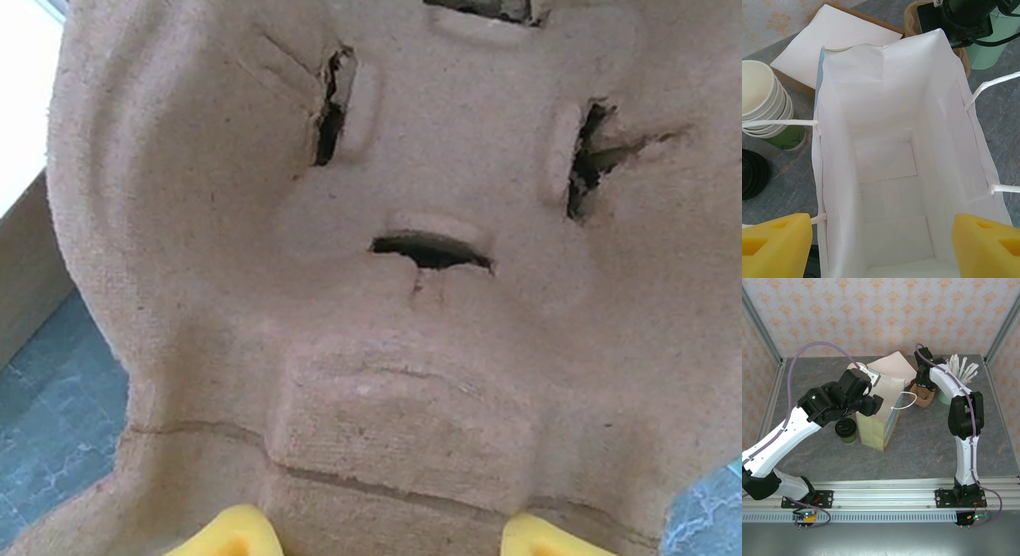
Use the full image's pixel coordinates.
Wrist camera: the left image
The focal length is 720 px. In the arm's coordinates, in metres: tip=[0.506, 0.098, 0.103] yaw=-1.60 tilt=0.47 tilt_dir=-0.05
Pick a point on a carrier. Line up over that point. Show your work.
Carrier: pixel (447, 219)
Spot straight below the gripper: (401, 553)
Gap right in the picture ~ 0.007 m
Gap up in the picture ~ 0.046 m
Picture right, in the arm's axes = (cos(yaw), sin(yaw)) = (cos(-1.60), sin(-1.60)) = (-0.029, -1.000)
Picture up, in the arm's axes = (-sin(yaw), cos(yaw)) = (1.000, -0.029)
Move = gap right * picture right + gap up * picture up = 0.007 * (-0.029, -1.000) + 0.046 * (1.000, -0.029) = (0.046, -0.008) m
Target = tip + move = (0.506, 0.098) + (0.046, -0.008) = (0.552, 0.090) m
Length of the move = sqrt(0.046**2 + (-0.008)**2) = 0.047 m
Lined up to begin with (within 0.02 m)? 0.047 >= 0.02, so no
